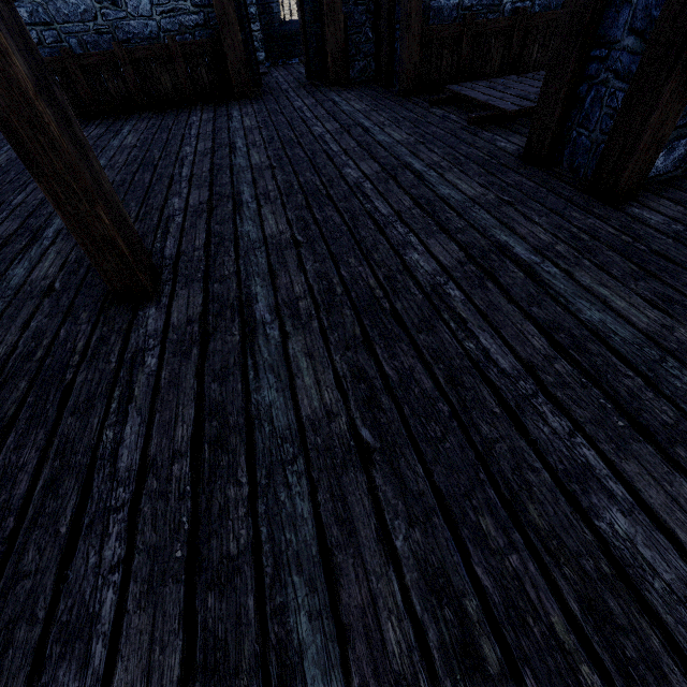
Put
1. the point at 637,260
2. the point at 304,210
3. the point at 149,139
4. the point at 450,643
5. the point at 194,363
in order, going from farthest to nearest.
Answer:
the point at 149,139 → the point at 304,210 → the point at 637,260 → the point at 194,363 → the point at 450,643

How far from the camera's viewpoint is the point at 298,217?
3314mm

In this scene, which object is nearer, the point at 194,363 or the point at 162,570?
the point at 162,570

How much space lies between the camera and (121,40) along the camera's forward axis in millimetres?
6602

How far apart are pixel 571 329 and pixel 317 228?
2.17m

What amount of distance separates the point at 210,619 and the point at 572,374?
6.40ft

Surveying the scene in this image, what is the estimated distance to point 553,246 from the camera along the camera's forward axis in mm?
2650

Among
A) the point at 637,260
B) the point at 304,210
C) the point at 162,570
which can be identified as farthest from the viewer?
the point at 304,210

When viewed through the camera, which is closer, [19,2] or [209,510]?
[209,510]

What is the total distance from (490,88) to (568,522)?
265 inches

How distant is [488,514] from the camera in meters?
1.37

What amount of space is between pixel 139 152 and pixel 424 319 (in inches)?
215

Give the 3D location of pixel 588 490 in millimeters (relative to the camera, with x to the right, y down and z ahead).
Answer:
(1003, 599, 1404)

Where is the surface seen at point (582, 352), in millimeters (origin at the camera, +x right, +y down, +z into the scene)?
(1324, 51, 1904)

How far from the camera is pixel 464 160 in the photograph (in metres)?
4.03

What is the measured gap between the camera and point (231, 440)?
168 centimetres

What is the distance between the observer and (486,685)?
40.9 inches

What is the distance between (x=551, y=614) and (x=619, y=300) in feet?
6.20

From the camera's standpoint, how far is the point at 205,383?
6.39 ft

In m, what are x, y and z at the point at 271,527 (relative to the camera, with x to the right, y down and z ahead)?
(-0.29, 0.75, 1.39)

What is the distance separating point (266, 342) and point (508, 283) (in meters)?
1.68

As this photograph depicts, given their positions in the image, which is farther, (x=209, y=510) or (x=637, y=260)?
(x=637, y=260)

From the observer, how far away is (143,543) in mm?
1387
